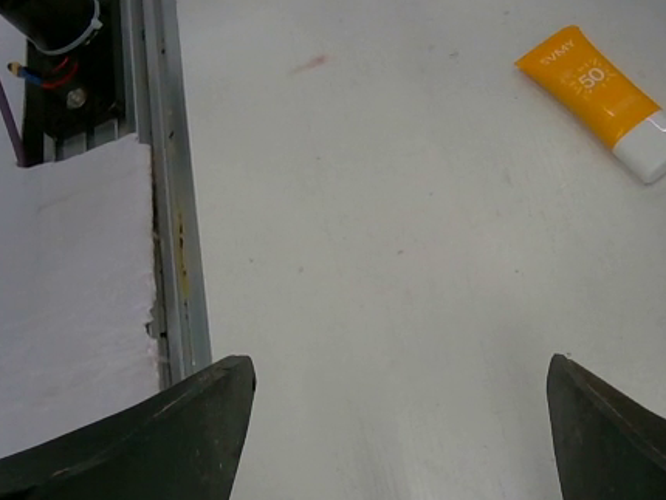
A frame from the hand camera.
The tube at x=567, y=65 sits 27.8 cm from the gripper's fingertips.
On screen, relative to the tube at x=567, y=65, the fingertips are lower.
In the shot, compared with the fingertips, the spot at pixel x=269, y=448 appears lower.
